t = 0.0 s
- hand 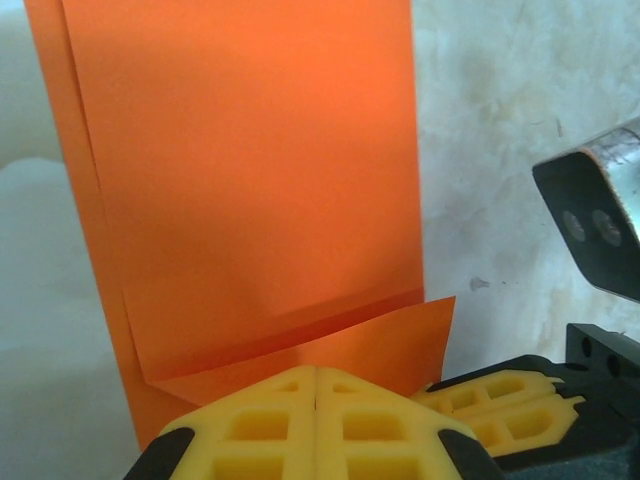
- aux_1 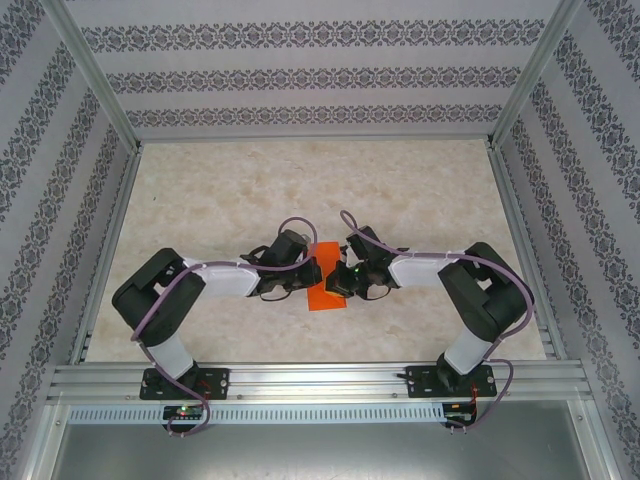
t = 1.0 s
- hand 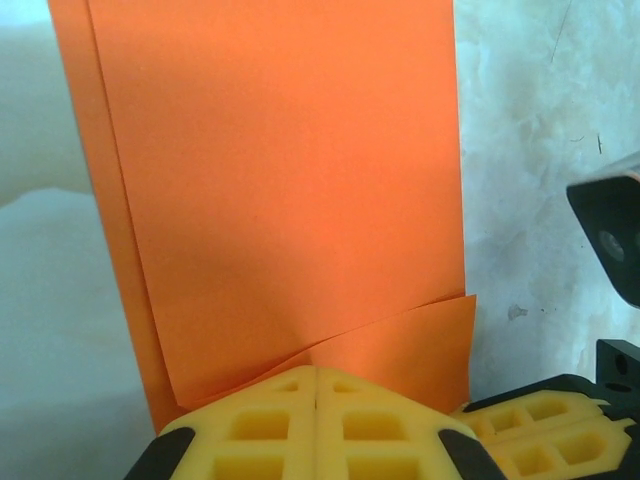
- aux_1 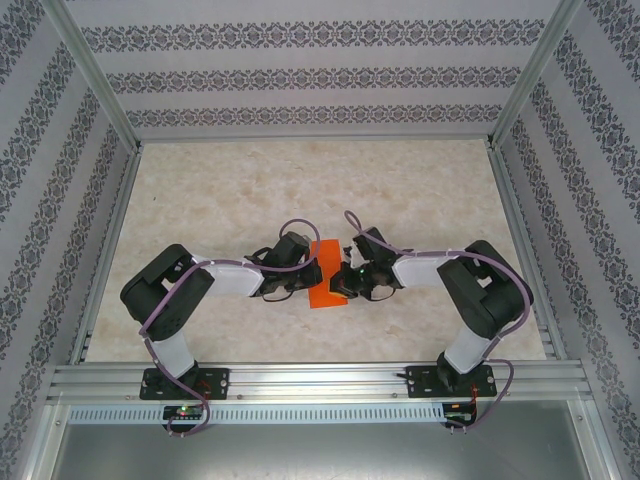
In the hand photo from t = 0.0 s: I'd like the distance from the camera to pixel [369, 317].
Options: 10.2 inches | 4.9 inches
4.9 inches
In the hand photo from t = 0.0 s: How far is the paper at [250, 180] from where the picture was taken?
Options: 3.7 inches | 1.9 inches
3.7 inches
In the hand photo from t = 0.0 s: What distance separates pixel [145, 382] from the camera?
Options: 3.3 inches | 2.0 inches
3.3 inches
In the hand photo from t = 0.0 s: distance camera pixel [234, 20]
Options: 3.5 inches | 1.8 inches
3.5 inches
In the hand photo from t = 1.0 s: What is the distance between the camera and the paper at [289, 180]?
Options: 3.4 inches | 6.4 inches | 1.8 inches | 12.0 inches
3.4 inches
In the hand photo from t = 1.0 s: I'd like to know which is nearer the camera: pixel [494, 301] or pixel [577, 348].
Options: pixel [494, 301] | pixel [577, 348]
pixel [494, 301]
